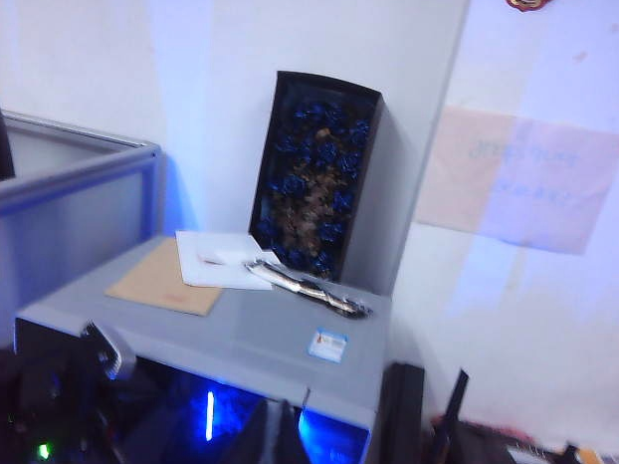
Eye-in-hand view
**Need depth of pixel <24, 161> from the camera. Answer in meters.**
1.175 meters

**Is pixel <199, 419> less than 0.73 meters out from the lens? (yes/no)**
yes

